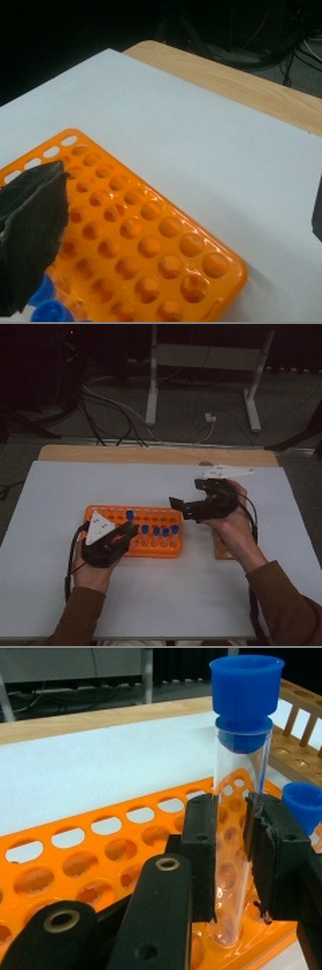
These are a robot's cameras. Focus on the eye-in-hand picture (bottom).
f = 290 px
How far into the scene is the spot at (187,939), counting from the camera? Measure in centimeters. It's about 5.0 centimeters away.
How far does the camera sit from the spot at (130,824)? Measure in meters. Looks like 0.186 meters.
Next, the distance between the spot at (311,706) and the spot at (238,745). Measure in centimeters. Somewhere around 25.9 centimeters.
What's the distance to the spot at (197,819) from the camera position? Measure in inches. 3.3 inches or so.
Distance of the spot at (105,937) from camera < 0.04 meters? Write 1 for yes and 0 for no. 0
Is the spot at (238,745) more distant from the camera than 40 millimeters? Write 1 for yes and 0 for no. 1
